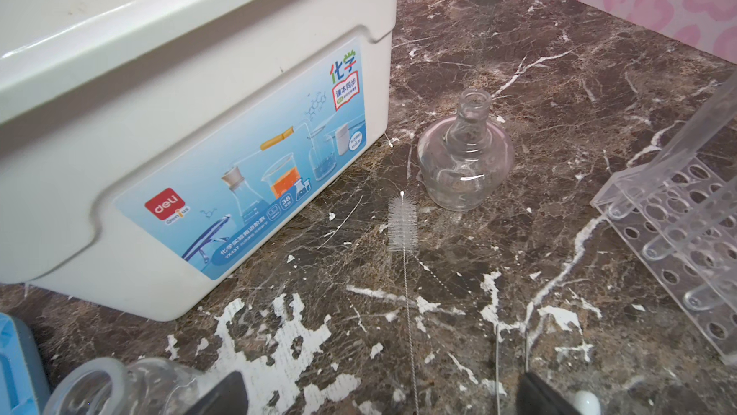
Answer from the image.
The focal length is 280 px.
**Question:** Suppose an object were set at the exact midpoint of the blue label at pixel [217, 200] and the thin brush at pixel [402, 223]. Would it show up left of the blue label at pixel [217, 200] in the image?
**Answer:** No.

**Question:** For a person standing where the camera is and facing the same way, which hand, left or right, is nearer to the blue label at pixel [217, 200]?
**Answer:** Left.

